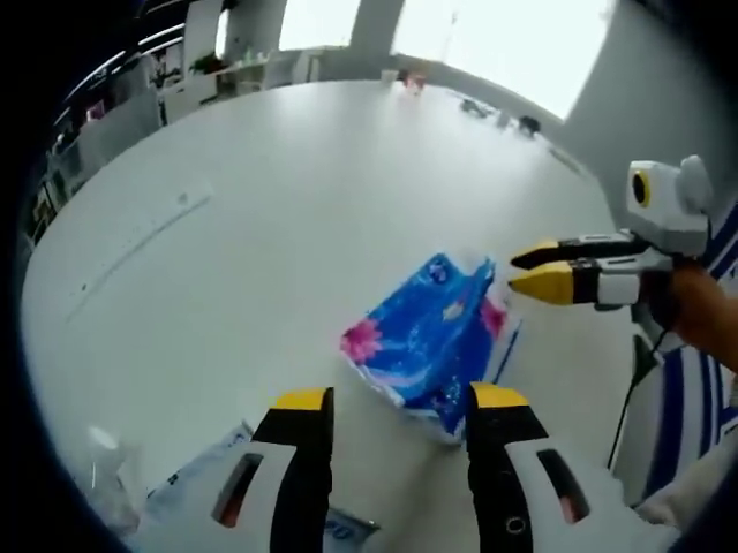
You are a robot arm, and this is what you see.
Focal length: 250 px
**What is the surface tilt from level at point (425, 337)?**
Roughly 41 deg.

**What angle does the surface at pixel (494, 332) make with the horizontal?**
Roughly 9 deg.

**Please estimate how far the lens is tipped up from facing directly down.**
Roughly 37 deg.

